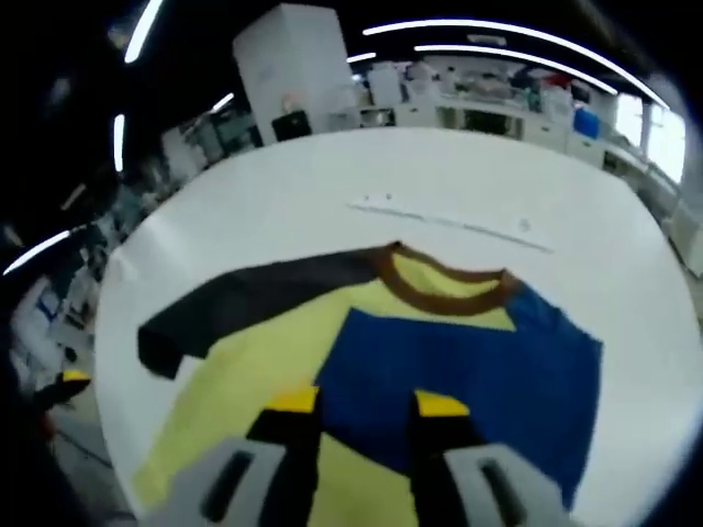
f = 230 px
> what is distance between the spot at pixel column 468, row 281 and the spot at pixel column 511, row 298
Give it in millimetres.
44 mm
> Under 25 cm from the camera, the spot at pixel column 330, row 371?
yes
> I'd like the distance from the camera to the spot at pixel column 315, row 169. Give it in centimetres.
51.6 cm
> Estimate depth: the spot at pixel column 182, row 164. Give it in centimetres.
359.1 cm
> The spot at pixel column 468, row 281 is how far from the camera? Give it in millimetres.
197 mm
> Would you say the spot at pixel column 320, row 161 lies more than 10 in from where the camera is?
yes
